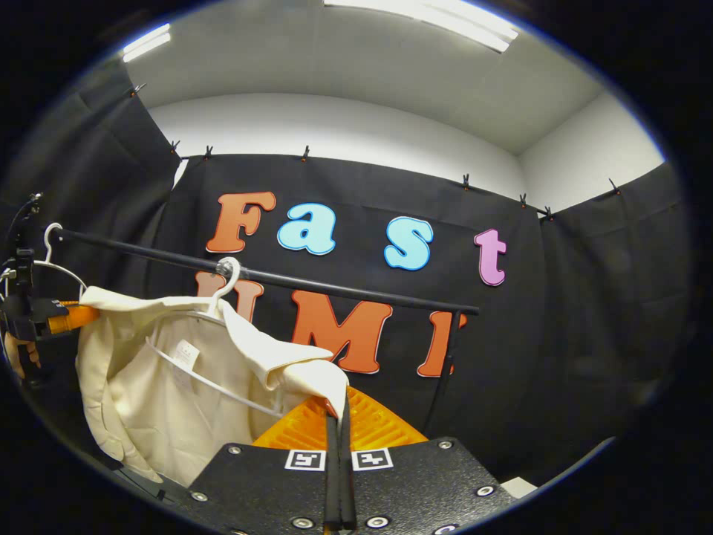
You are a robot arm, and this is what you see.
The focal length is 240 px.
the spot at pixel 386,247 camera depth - 99 cm
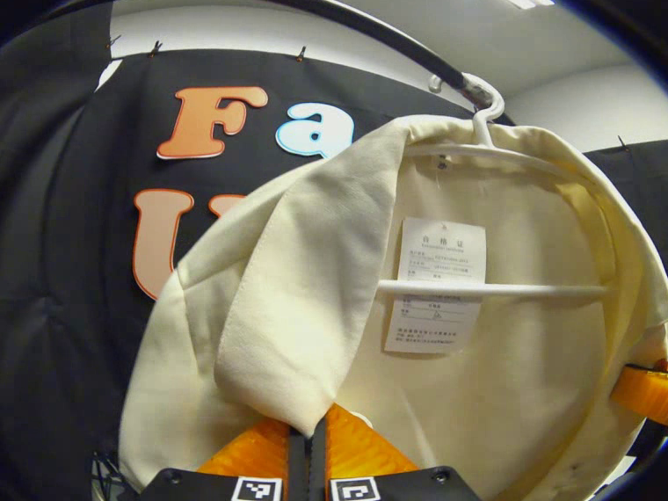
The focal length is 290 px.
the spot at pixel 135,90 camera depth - 55 cm
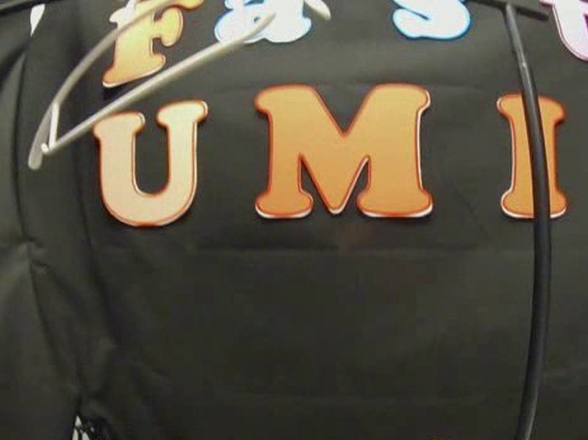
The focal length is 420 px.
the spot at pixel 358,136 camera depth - 85 cm
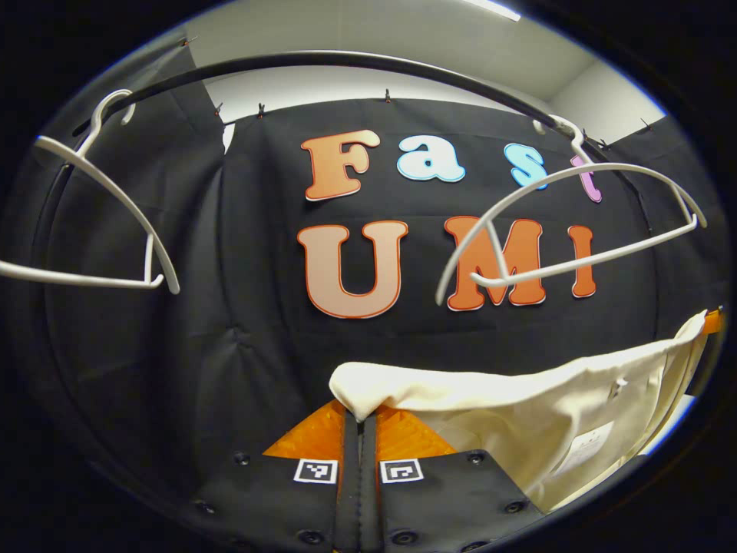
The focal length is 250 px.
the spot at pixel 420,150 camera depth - 72 cm
